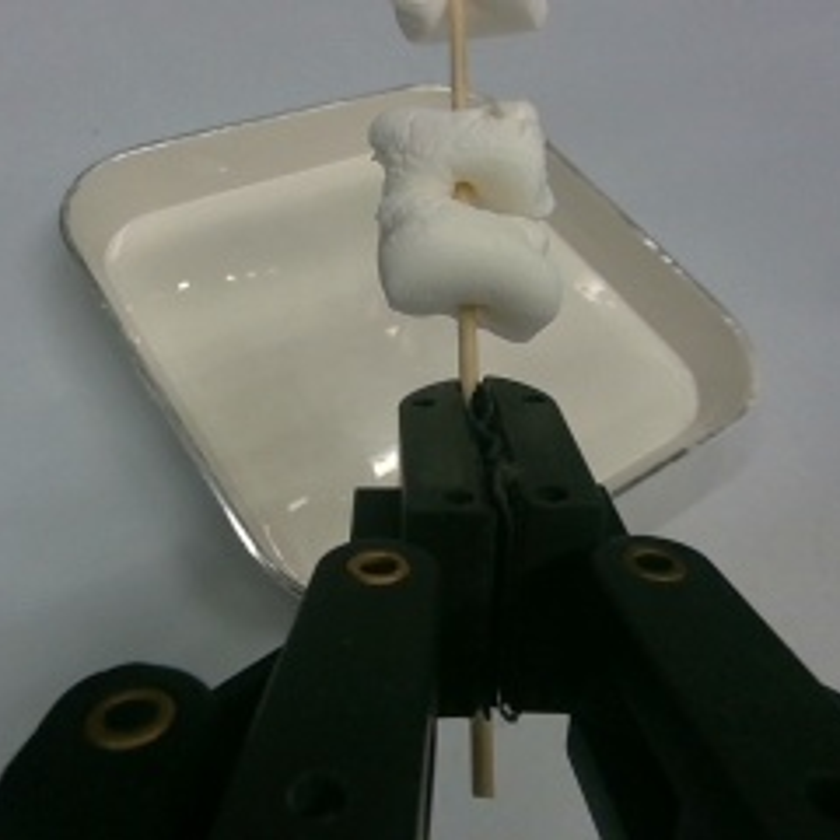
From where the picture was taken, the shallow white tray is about 0.222m away.
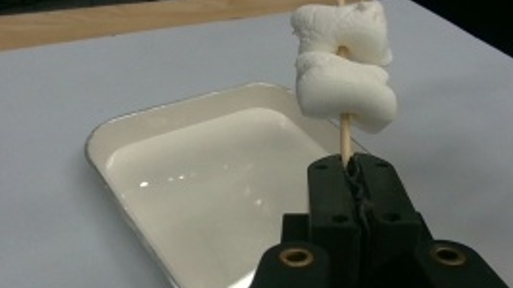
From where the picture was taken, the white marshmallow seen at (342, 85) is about 0.089m away.
